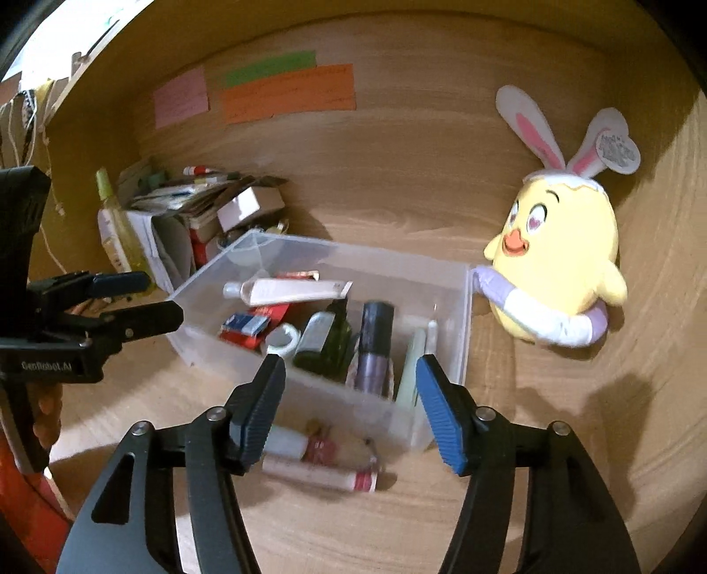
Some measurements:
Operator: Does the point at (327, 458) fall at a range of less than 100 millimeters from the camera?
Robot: nope
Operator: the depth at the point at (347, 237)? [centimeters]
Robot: The camera is 39.9 centimeters from the point at (347, 237).
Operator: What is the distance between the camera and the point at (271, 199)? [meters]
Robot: Roughly 0.358 meters.
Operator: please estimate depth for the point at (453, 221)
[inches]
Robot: Roughly 13.2 inches from the viewpoint.
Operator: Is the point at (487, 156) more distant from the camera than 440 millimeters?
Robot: nope
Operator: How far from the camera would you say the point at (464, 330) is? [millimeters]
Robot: Around 179 millimeters.
